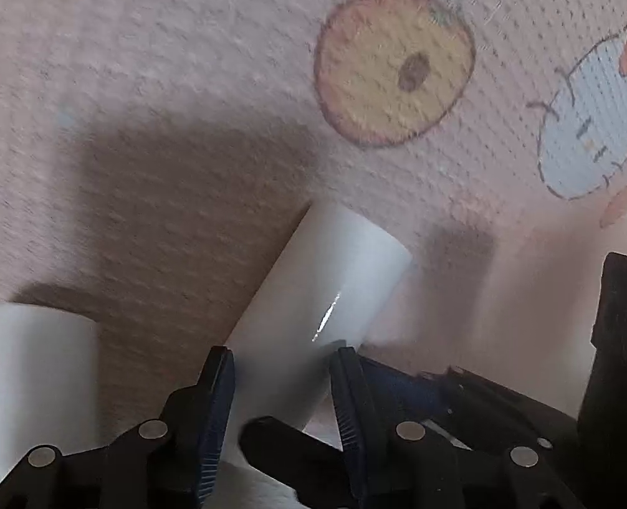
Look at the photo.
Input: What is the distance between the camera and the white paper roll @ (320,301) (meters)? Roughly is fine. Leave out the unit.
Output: 0.12
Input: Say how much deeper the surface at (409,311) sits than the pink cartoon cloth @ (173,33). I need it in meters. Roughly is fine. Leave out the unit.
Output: 0.12
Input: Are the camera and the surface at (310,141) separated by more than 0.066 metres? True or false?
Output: true
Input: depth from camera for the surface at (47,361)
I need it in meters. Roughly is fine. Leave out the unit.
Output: 0.09
